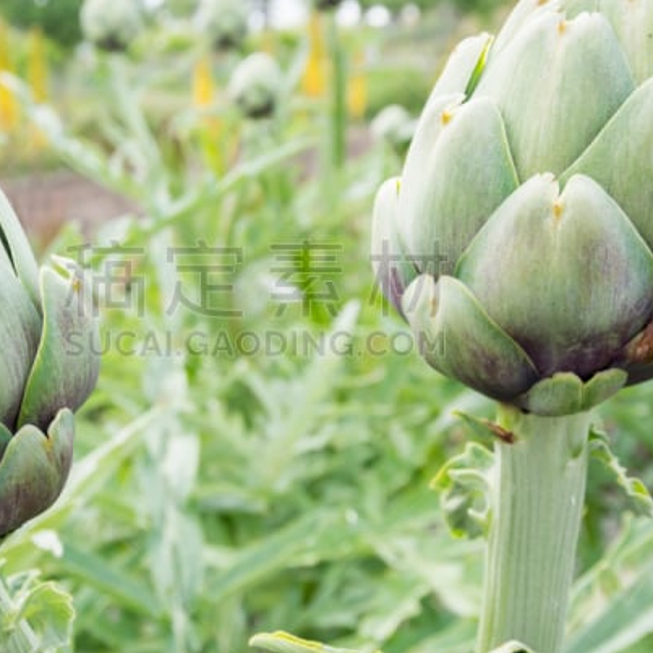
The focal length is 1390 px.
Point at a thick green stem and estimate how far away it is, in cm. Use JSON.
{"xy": [533, 530], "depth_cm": 34.3}
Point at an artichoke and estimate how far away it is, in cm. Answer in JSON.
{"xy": [584, 200], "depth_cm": 29.8}
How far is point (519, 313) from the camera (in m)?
0.307
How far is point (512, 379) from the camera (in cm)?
31.7
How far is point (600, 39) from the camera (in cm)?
30.4
